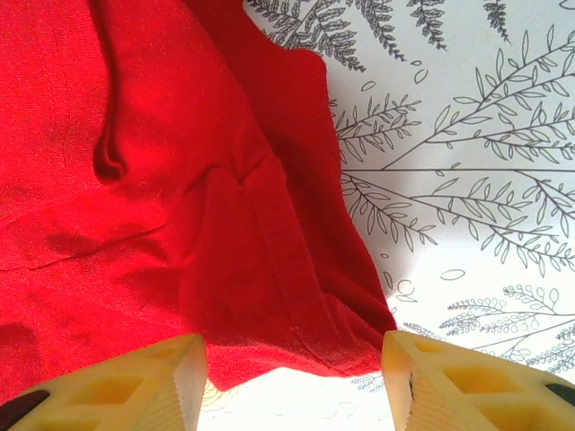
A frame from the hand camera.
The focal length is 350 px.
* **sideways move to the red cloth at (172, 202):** left: 0.04 m
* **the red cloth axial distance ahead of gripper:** 0.04 m
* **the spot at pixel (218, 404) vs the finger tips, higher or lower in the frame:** lower
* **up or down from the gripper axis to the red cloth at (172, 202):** up
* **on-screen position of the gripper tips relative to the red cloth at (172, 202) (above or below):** below
